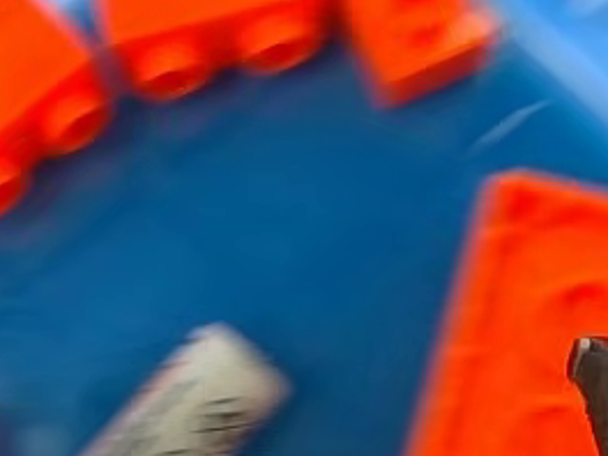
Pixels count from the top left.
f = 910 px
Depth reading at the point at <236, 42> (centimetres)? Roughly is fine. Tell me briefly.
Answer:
Approximately 14 centimetres.
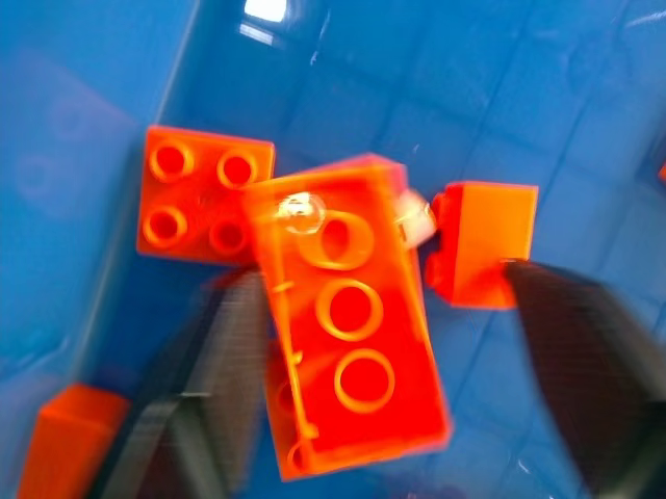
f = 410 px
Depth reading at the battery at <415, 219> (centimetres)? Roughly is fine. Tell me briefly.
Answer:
Approximately 11 centimetres.
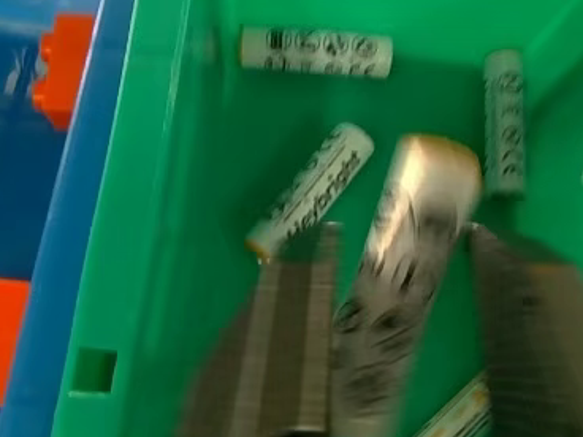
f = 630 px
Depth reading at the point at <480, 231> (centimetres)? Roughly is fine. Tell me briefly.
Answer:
Approximately 9 centimetres.
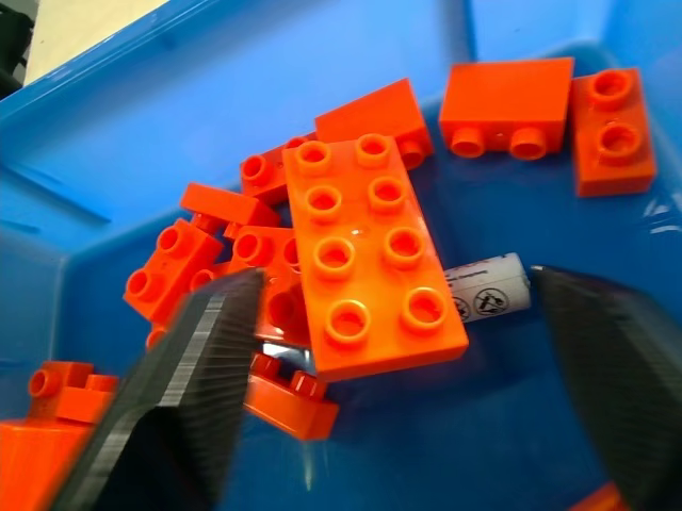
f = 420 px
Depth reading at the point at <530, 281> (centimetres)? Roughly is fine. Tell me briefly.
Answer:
Approximately 10 centimetres.
